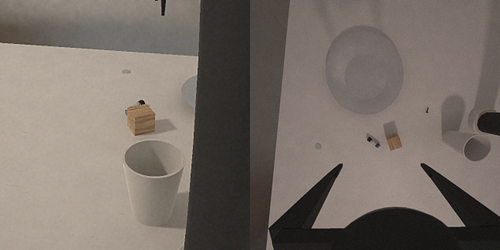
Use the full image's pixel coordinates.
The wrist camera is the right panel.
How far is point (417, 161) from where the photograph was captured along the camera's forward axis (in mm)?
350

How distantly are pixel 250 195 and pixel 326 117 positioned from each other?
60.5cm

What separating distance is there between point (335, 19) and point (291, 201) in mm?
635

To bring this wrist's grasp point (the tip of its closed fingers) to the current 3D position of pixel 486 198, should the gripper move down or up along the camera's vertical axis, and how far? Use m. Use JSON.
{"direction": "down", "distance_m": 0.246}

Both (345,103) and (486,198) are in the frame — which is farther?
(486,198)

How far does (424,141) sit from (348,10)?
461 millimetres

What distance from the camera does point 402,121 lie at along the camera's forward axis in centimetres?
32.4

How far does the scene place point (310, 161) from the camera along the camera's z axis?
340 mm

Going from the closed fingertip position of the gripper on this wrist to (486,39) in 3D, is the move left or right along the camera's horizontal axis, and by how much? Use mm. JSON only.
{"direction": "right", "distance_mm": 331}

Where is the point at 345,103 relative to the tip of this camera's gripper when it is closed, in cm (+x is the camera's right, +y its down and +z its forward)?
(-10.0, -11.7, 16.7)

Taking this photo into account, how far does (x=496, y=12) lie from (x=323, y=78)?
1.803 feet

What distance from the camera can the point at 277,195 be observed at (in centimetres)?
35.8

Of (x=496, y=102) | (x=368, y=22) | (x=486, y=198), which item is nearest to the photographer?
(x=368, y=22)

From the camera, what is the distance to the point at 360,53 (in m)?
0.28

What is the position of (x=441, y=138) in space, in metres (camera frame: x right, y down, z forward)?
(0.236, 0.047, 0.338)

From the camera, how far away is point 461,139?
260 mm

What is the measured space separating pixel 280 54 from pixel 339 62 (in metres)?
0.41

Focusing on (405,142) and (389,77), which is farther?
(405,142)

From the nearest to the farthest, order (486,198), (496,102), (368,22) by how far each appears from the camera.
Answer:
(368,22) → (496,102) → (486,198)

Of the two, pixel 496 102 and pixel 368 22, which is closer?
pixel 368 22

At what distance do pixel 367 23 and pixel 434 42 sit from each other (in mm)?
205

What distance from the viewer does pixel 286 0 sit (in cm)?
41.8

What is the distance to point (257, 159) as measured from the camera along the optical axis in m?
0.46

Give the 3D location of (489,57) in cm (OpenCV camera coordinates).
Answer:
(35.9, -21.3, 29.8)

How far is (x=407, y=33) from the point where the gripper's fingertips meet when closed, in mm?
368

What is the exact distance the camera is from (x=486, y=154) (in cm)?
25.4

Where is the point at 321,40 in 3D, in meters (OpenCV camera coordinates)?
(-0.156, -0.248, 0.279)
